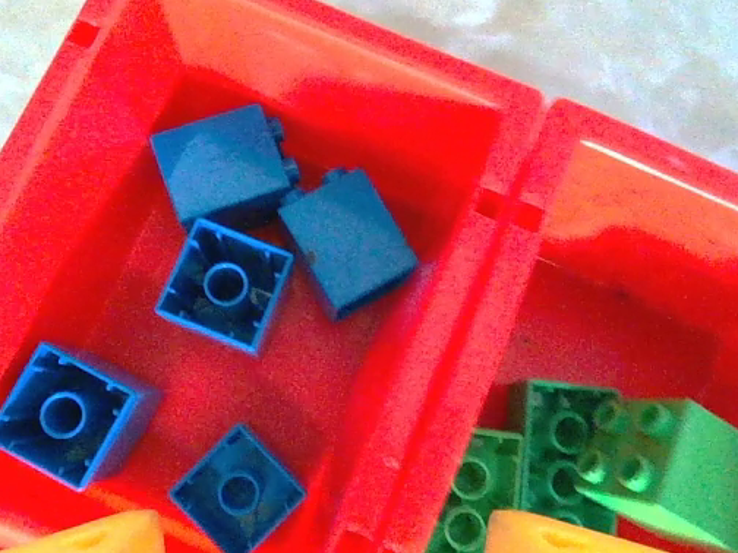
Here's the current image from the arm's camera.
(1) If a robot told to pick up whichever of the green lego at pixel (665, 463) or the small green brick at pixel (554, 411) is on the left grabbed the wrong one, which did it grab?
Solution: the green lego
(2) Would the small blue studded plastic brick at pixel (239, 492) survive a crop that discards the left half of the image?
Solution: no
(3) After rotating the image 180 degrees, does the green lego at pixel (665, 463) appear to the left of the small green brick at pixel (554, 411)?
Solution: yes
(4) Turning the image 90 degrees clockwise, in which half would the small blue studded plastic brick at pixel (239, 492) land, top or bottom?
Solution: top
